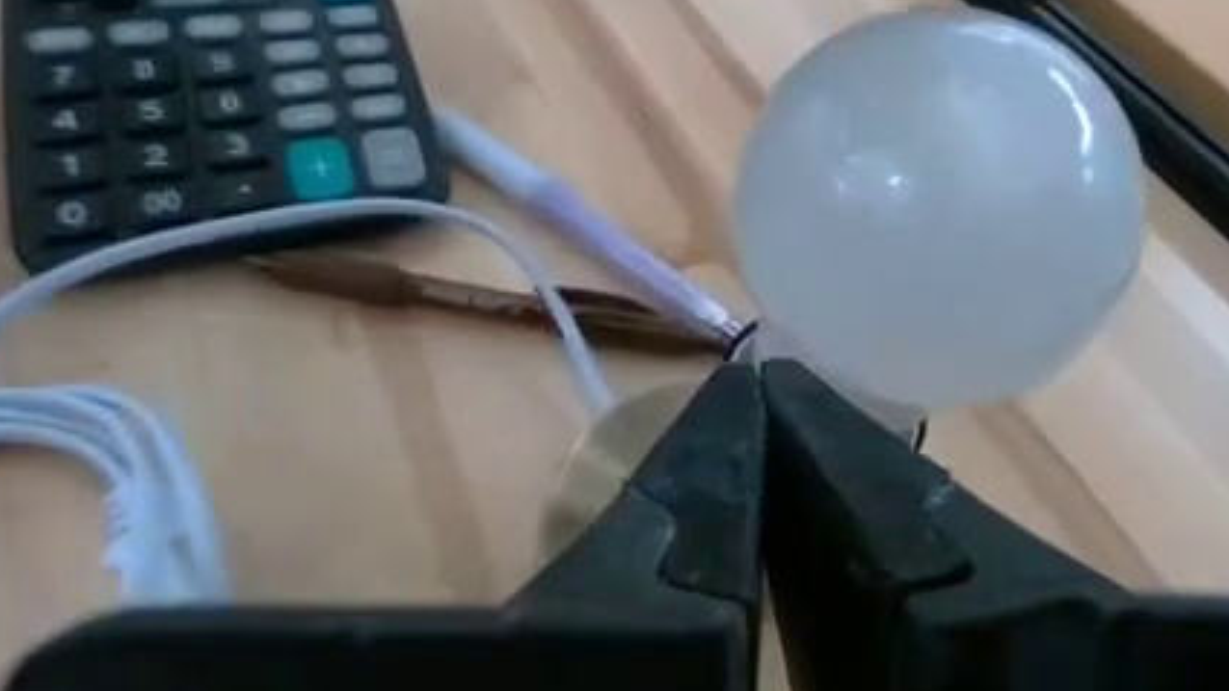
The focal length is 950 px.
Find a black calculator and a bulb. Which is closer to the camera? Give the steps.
Black calculator: pixel (209, 85), depth ≈ 29.0 cm
Bulb: pixel (938, 189), depth ≈ 12.0 cm
Comparison: 12.0 < 29.0
Closer: bulb
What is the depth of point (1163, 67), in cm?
45.4
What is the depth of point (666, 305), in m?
0.278
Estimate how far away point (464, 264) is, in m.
0.284
